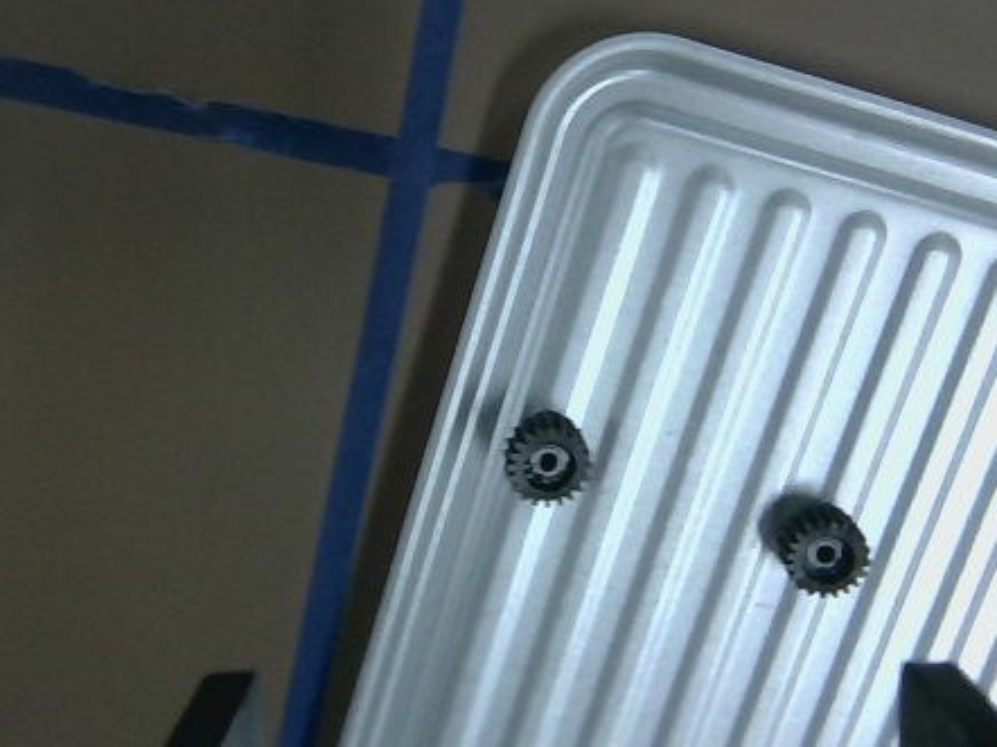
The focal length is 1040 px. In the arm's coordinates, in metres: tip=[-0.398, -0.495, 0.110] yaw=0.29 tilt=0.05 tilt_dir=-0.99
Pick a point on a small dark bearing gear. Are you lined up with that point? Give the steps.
Small dark bearing gear: at (549, 461)
Spot straight below the gripper: (540, 493)
Error right in the picture ≈ 0.003 m
Error up in the picture ≈ 0.006 m
Picture right, in the arm's axes = (cos(yaw), sin(yaw)) = (cos(0.29), sin(0.29)) = (0.958, 0.286)
Picture up, in the arm's axes = (-sin(yaw), cos(yaw)) = (-0.286, 0.958)
Move = error right × picture right + error up × picture up = 0.003 × (0.958, 0.286) + 0.006 × (-0.286, 0.958) = (0.001, 0.007) m
Target = tip + move = (-0.398, -0.495) + (0.001, 0.007) = (-0.397, -0.488) m
Distance to move = √(0.001² + 0.007²) = 0.007 m
Lined up (within 0.02 m)? 0.007 < 0.02, so yes
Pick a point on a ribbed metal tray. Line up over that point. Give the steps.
Ribbed metal tray: at (779, 280)
Spot straight below the gripper: (540, 493)
Error right in the picture ≈ 0.062 m
Error up in the picture ≈ 0.050 m
Picture right, in the arm's axes = (cos(yaw), sin(yaw)) = (cos(0.29), sin(0.29)) = (0.958, 0.286)
Picture up, in the arm's axes = (-sin(yaw), cos(yaw)) = (-0.286, 0.958)
Move = error right × picture right + error up × picture up = 0.062 × (0.958, 0.286) + 0.050 × (-0.286, 0.958) = (0.045, 0.066) m
Target = tip + move = (-0.398, -0.495) + (0.045, 0.066) = (-0.353, -0.429) m
Distance to move = √(0.045² + 0.066²) = 0.080 m
Lined up before moving (within 0.02 m)? 0.080 ≥ 0.02, so no
